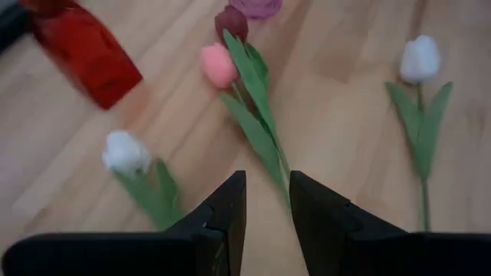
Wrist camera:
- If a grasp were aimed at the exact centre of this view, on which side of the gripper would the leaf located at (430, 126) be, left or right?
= right
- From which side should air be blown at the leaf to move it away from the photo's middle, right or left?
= left
